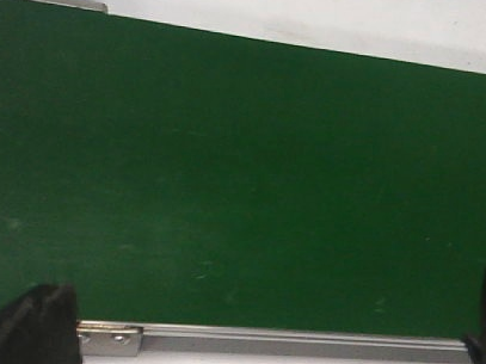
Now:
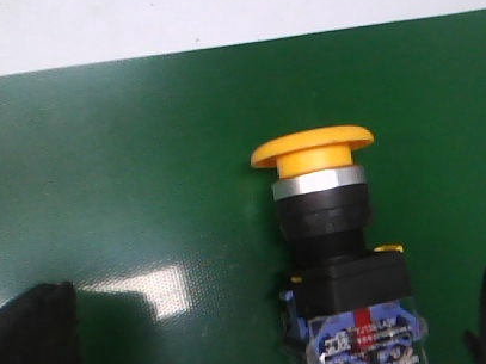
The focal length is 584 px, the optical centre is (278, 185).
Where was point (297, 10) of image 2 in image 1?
out of view
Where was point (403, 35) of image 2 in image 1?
out of view
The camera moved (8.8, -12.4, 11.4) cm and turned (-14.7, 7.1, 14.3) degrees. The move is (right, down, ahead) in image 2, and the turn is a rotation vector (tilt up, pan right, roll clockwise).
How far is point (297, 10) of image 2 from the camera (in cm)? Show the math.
Same point in image 1: out of view, so can't triangulate
Depth by eye ≈ 29.7 cm
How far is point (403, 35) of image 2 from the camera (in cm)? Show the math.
Same point in image 1: out of view, so can't triangulate
Depth by eye ≈ 22.9 cm
